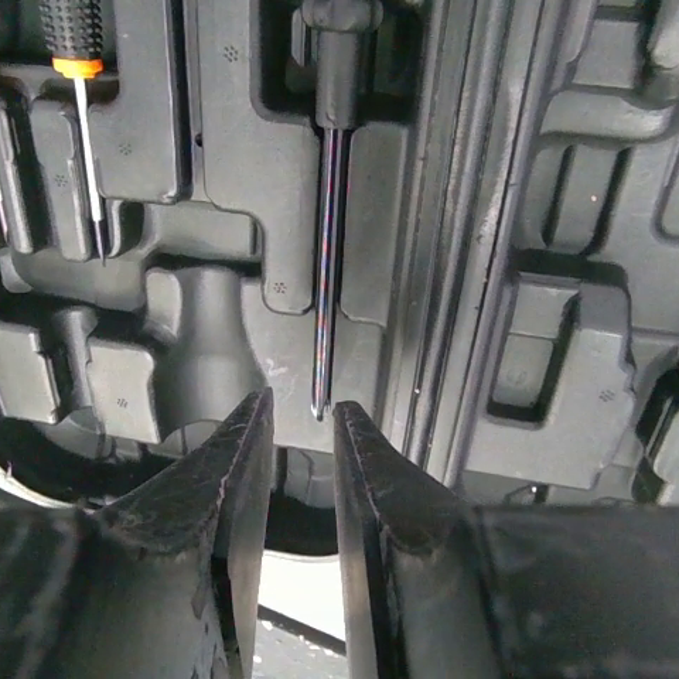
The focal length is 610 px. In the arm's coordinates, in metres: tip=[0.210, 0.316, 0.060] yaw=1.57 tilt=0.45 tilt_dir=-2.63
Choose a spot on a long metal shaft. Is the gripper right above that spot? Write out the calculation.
Long metal shaft: at (337, 137)
Going straight down, the gripper lands at: (323, 359)
Error right in the image: about 0.003 m
Error up in the image: about 0.061 m
Image right, in the arm's axes = (cos(yaw), sin(yaw)) = (cos(1.57), sin(1.57)) = (0.001, 1.000)
Image up, in the arm's axes = (-sin(yaw), cos(yaw)) = (-1.000, 0.001)
Move = error right * image right + error up * image up = 0.003 * (0.001, 1.000) + 0.061 * (-1.000, 0.001) = (-0.061, 0.003) m
New position = tip + move = (0.210, 0.316) + (-0.061, 0.003) = (0.149, 0.319) m
Length of the move = sqrt((-0.061)^2 + 0.003^2) = 0.061 m
Lined up (within 0.02 m)? 0.061 >= 0.02, so no
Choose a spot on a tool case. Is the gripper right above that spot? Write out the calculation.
Tool case: at (624, 324)
Going straight down, the gripper lands at: (323, 359)
Error right in the image: about 0.074 m
Error up in the image: about 0.020 m
Image right, in the arm's axes = (cos(yaw), sin(yaw)) = (cos(1.57), sin(1.57)) = (0.001, 1.000)
Image up, in the arm's axes = (-sin(yaw), cos(yaw)) = (-1.000, 0.001)
Move = error right * image right + error up * image up = 0.074 * (0.001, 1.000) + 0.020 * (-1.000, 0.001) = (-0.020, 0.074) m
New position = tip + move = (0.210, 0.316) + (-0.020, 0.074) = (0.190, 0.390) m
Length of the move = sqrt((-0.020)^2 + 0.074^2) = 0.077 m
Lined up (within 0.02 m)? 0.077 >= 0.02, so no
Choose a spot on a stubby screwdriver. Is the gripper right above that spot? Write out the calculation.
Stubby screwdriver: at (74, 36)
Going straight down, the gripper lands at: (323, 359)
Error right in the image: about -0.059 m
Error up in the image: about 0.081 m
Image right, in the arm's axes = (cos(yaw), sin(yaw)) = (cos(1.57), sin(1.57)) = (0.001, 1.000)
Image up, in the arm's axes = (-sin(yaw), cos(yaw)) = (-1.000, 0.001)
Move = error right * image right + error up * image up = -0.059 * (0.001, 1.000) + 0.081 * (-1.000, 0.001) = (-0.081, -0.059) m
New position = tip + move = (0.210, 0.316) + (-0.081, -0.059) = (0.129, 0.257) m
Length of the move = sqrt((-0.081)^2 + (-0.059)^2) = 0.100 m
Lined up (within 0.02 m)? 0.100 >= 0.02, so no
